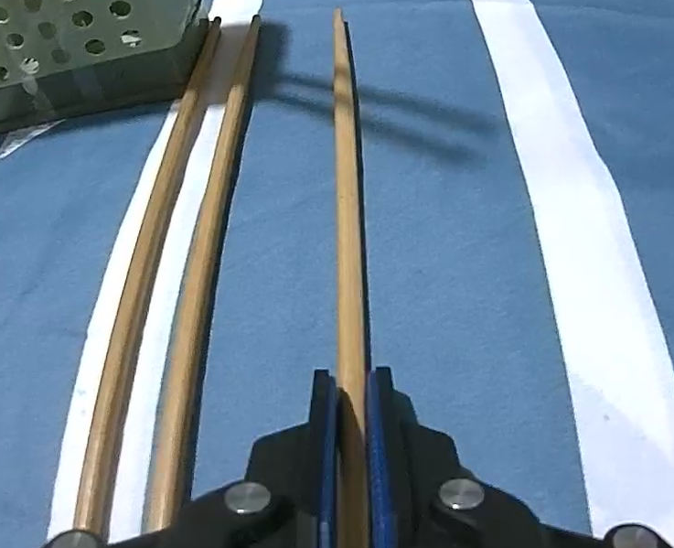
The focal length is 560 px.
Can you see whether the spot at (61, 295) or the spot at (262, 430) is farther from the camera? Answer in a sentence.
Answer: It would be the spot at (61, 295).
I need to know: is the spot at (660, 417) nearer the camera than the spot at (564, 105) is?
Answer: Yep
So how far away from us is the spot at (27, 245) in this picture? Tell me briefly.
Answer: 18.4 centimetres or so.
